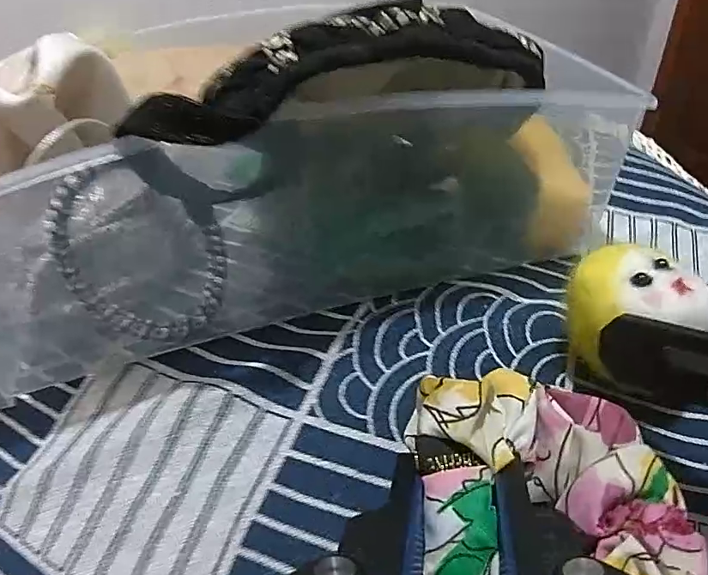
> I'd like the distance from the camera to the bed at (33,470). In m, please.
~0.131 m.
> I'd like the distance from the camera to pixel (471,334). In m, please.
~0.166 m.
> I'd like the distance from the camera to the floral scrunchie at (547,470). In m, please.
~0.103 m.
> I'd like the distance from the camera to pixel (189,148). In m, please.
~0.121 m.
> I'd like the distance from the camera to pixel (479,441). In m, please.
~0.112 m.
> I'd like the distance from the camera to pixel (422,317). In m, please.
~0.171 m.
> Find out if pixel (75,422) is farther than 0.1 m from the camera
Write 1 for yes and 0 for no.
1
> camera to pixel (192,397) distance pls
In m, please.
~0.150 m.
